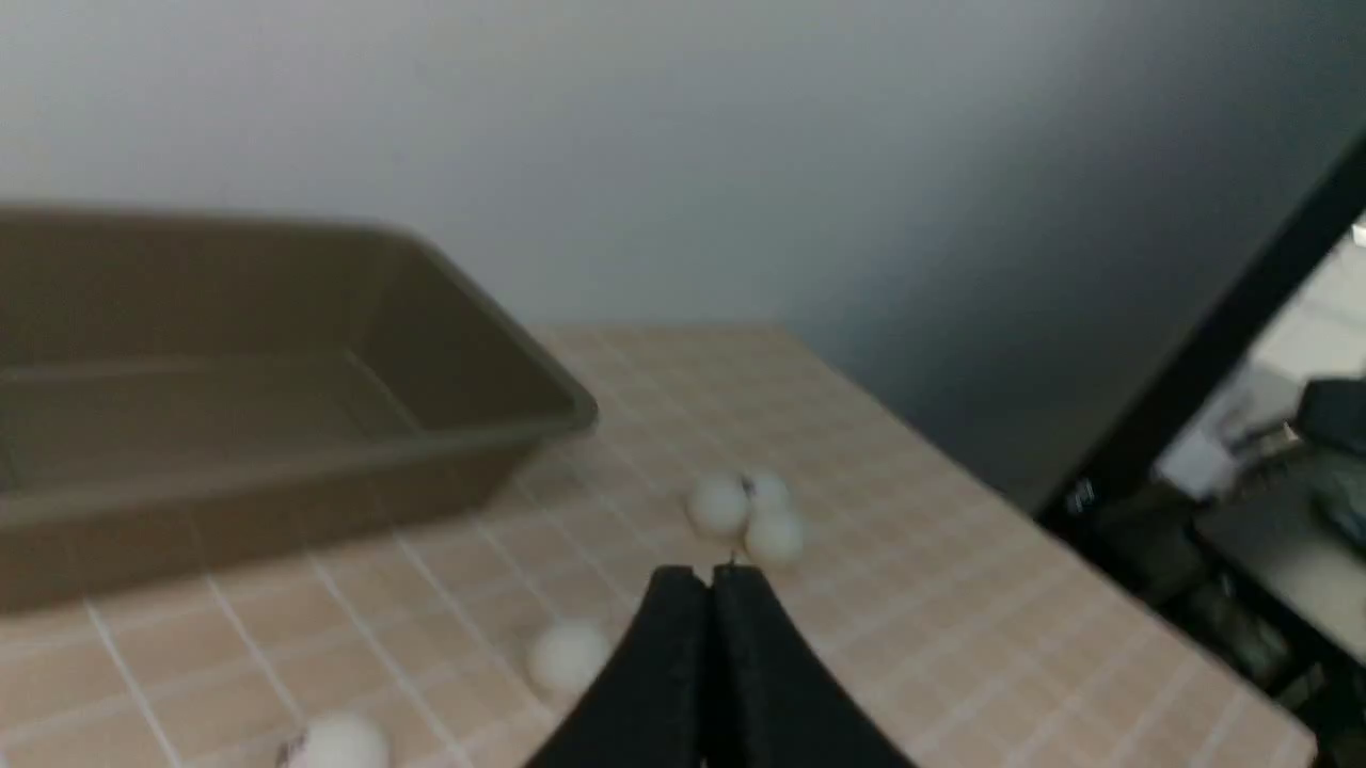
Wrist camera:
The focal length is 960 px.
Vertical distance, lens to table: 13.3 in
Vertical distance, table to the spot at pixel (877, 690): 0.0 in
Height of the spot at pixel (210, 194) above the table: 3.2 in
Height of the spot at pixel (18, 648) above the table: 0.0 in
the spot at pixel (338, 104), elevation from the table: 5.9 in
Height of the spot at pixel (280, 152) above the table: 4.5 in
